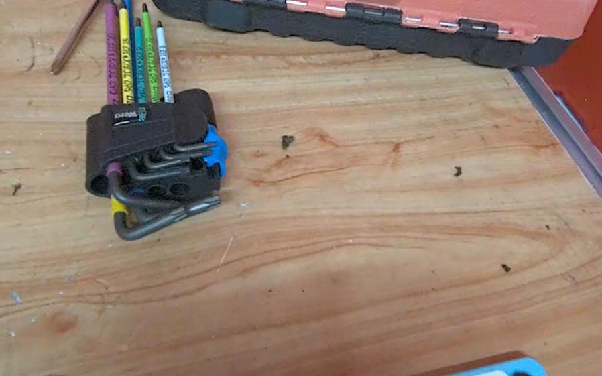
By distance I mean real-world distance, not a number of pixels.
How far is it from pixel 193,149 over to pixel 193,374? 0.081 m.
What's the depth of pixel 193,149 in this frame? 0.190 m.
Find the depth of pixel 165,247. 0.191 m.
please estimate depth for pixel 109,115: 0.194 m.
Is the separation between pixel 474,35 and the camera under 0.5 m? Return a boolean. True
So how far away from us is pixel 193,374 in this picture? 0.166 m.
